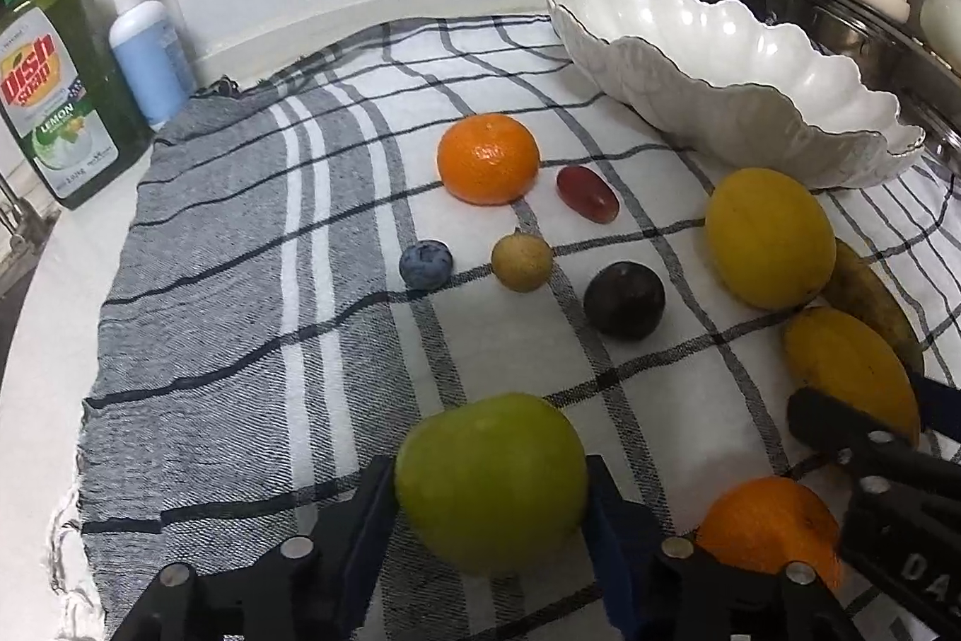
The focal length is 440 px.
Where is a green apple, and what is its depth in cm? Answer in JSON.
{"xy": [492, 482], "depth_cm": 8.8}
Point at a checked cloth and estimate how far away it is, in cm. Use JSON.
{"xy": [269, 351], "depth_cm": 15.7}
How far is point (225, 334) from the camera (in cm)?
16.2
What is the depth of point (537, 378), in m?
0.148
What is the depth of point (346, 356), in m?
0.155
